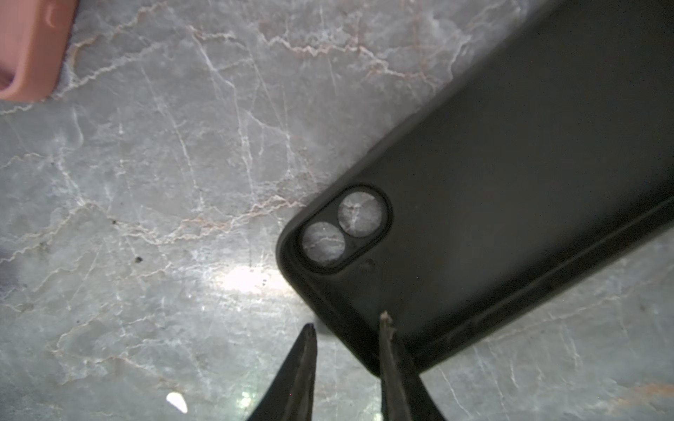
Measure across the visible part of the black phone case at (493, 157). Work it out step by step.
Real size ≈ 7.7 cm
Endpoints: (441, 93), (586, 272)
Size in pixels = √((586 - 441)² + (272 - 93)²) = 230 px
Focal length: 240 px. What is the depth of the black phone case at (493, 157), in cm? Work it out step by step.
Depth = focal length · real size / size in pixels = 240 · 7.7 / 230 = 8.0 cm
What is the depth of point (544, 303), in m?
0.09
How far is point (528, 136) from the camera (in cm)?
7.7
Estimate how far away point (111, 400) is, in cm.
12.1
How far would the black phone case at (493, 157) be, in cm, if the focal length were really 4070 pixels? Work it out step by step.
Depth = focal length · real size / size in pixels = 4070 · 7.7 / 230 = 136.3 cm
